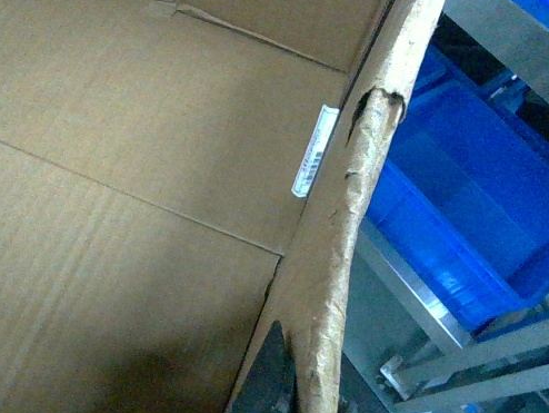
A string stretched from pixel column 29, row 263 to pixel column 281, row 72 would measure 20.6 centimeters.
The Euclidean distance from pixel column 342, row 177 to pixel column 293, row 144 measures 21.3 centimeters.
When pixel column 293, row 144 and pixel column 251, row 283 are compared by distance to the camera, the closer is pixel column 251, row 283.
